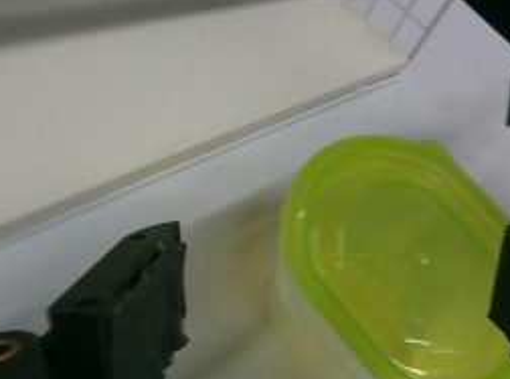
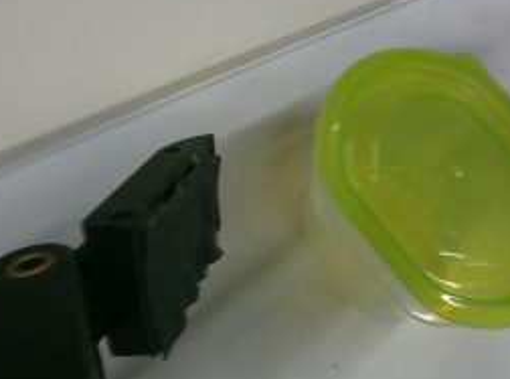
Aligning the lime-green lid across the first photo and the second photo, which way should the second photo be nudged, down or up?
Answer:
down
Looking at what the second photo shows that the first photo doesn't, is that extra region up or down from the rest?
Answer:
down
